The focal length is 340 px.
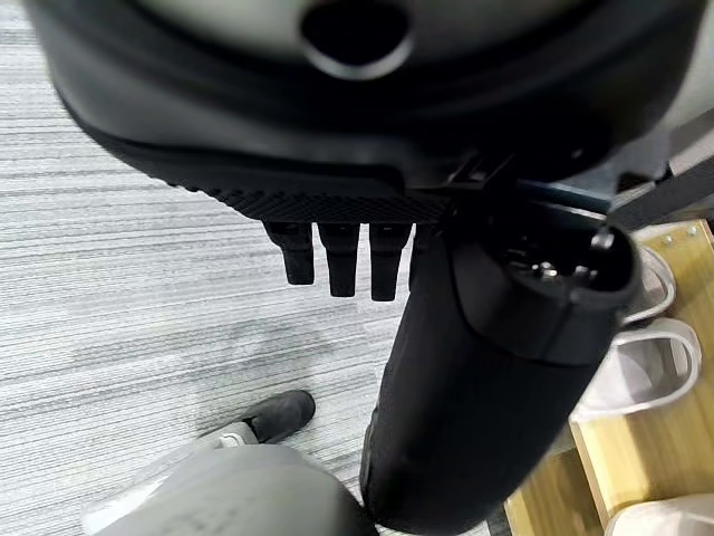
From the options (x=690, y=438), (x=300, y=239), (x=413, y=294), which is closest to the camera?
(x=413, y=294)

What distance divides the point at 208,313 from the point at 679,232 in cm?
66.5

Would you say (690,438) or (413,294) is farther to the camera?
(690,438)

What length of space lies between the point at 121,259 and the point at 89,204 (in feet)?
0.33

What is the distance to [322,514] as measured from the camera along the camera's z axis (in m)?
0.10

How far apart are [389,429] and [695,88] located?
83mm

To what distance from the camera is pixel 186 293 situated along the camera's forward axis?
54.9 cm

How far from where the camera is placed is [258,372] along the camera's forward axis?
21.77 inches

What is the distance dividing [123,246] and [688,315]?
779mm

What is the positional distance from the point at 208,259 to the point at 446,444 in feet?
1.91

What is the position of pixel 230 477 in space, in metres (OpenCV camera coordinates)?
(-0.048, 0.067, 0.115)

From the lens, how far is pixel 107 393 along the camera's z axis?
1.654ft

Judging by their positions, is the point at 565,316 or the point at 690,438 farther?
the point at 690,438

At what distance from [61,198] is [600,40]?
0.71 metres

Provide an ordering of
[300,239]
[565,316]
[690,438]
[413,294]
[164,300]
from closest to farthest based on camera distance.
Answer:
[565,316], [413,294], [300,239], [690,438], [164,300]

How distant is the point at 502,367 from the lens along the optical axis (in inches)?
2.12

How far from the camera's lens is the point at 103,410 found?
1.641 ft

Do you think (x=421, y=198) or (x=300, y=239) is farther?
(x=300, y=239)

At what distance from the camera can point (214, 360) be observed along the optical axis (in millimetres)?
542

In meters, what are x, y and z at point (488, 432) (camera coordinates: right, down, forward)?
(0.020, 0.027, 0.060)

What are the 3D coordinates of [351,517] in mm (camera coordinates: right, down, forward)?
(-6, 71, 101)

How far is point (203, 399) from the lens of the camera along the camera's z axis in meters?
0.53

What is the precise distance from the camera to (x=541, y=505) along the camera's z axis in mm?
565
